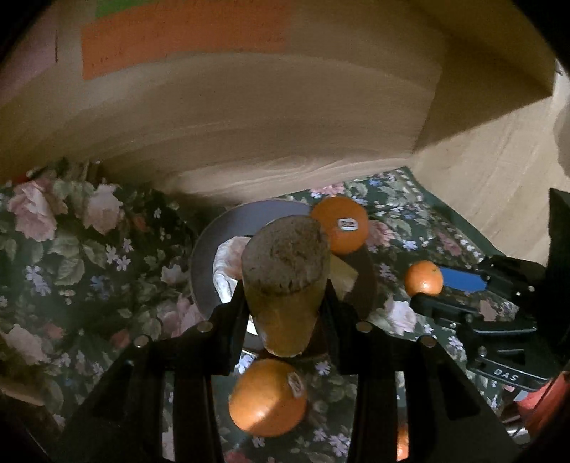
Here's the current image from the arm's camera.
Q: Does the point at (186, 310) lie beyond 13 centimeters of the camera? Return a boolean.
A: True
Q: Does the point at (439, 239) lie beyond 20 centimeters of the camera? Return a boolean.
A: True
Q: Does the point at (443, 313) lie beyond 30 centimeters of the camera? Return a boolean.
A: False
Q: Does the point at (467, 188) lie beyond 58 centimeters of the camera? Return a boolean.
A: False
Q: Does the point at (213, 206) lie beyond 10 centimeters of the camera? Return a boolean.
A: True
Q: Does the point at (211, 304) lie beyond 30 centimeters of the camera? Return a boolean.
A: False
